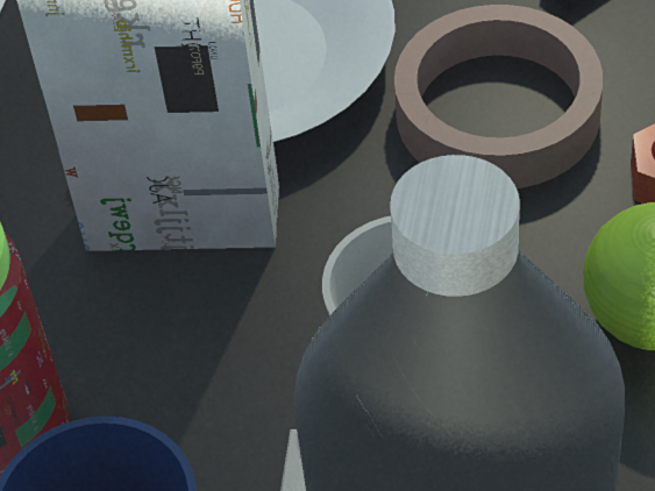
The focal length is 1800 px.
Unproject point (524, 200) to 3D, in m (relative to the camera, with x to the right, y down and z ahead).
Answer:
(0.090, -0.020, 0.818)

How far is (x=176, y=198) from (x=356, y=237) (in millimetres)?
109

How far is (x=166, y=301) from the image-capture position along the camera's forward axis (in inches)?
31.33

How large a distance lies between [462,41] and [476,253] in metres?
0.469

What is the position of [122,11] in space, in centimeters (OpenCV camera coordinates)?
(-7.9, -9.1, 69.8)

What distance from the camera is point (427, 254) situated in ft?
1.343

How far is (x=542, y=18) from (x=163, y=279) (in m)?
0.222

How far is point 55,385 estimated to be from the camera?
72.8 centimetres

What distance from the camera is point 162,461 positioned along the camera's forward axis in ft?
2.192

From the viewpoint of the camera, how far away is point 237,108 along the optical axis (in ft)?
2.425

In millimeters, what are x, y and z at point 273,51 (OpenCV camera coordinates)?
(-26, -95, 883)

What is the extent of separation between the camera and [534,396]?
17.30 inches

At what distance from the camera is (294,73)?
34.35 inches

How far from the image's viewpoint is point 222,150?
0.760 m

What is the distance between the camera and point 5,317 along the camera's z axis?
0.666 meters
